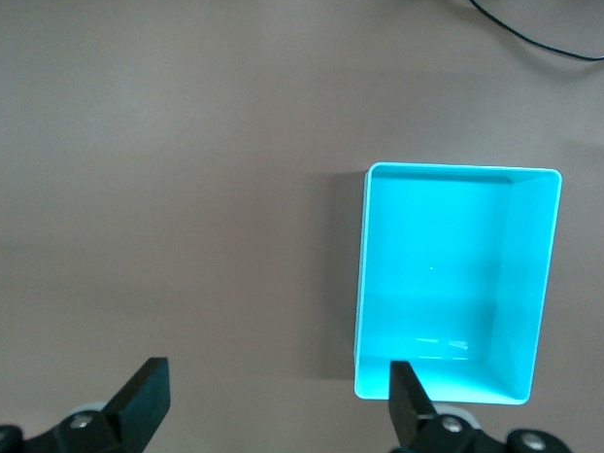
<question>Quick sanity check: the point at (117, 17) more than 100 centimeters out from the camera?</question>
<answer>No</answer>
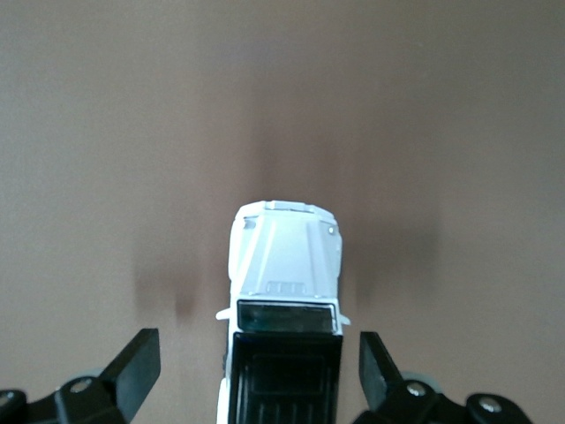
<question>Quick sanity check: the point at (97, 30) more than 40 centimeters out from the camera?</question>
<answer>No</answer>
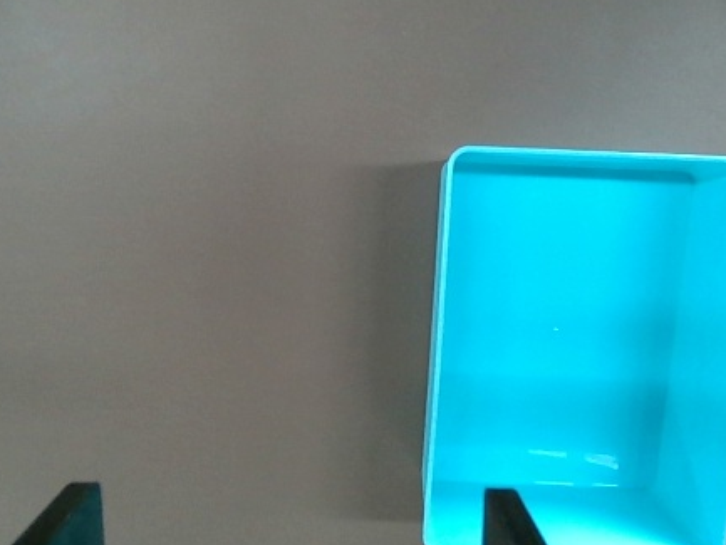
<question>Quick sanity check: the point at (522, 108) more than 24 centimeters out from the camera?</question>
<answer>Yes</answer>
